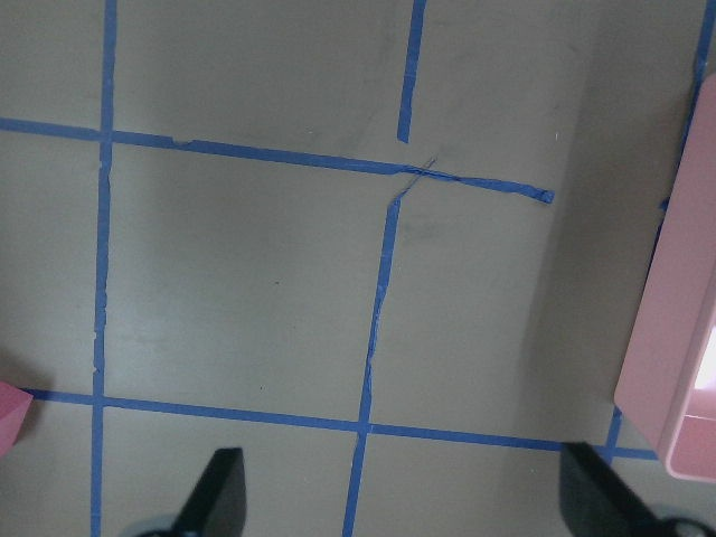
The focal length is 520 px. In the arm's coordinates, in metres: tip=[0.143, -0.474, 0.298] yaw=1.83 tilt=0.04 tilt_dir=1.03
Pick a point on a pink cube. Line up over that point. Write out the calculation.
Pink cube: pixel (13, 399)
Going straight down, the gripper lands at: (367, 291)
Offset right in the picture ≈ -0.308 m
Offset up in the picture ≈ -0.084 m
Picture right, in the arm's axes = (cos(yaw), sin(yaw)) = (cos(1.83), sin(1.83)) = (-0.256, 0.967)
Picture up, in the arm's axes = (-sin(yaw), cos(yaw)) = (-0.967, -0.256)
Move = offset right × picture right + offset up × picture up = -0.308 × (-0.256, 0.967) + (-0.084) × (-0.967, -0.256) = (0.160, -0.276) m
New position = tip + move = (0.143, -0.474) + (0.160, -0.276) = (0.303, -0.750) m
Distance to move = √(0.160² + (-0.276)²) = 0.319 m
Lined up already (within 0.02 m)? 0.319 ≥ 0.02, so no
